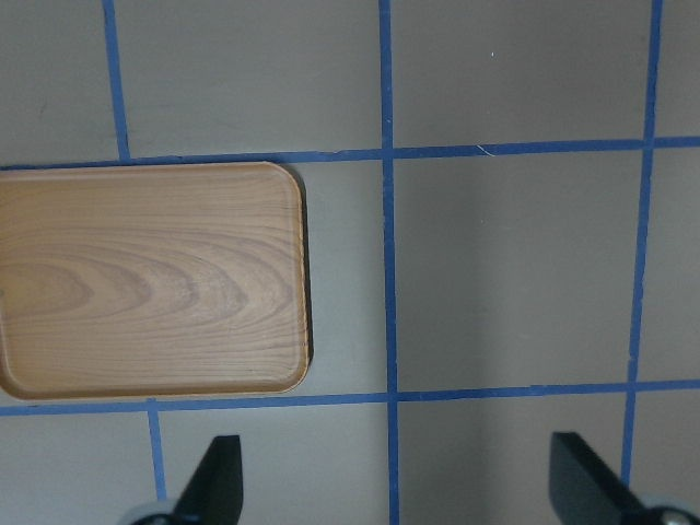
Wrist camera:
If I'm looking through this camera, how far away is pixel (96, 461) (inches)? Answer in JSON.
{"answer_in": 20.5}
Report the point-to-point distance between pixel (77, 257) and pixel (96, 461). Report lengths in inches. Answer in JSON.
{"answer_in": 8.4}
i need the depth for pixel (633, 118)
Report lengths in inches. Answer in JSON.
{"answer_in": 18.4}
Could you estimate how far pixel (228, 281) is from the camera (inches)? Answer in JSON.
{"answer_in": 19.2}
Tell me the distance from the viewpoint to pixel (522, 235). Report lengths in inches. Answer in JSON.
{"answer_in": 19.1}
